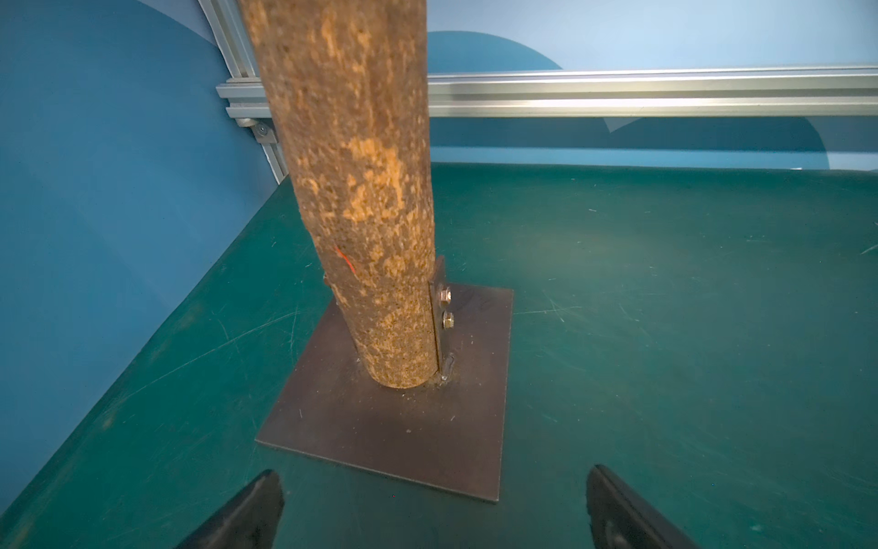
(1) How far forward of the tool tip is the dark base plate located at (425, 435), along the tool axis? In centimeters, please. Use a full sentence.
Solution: Looking down the gripper's axis, the fingertips are behind the dark base plate located at (425, 435) by 5.6 cm.
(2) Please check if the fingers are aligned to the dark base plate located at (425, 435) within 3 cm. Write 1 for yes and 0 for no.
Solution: 0
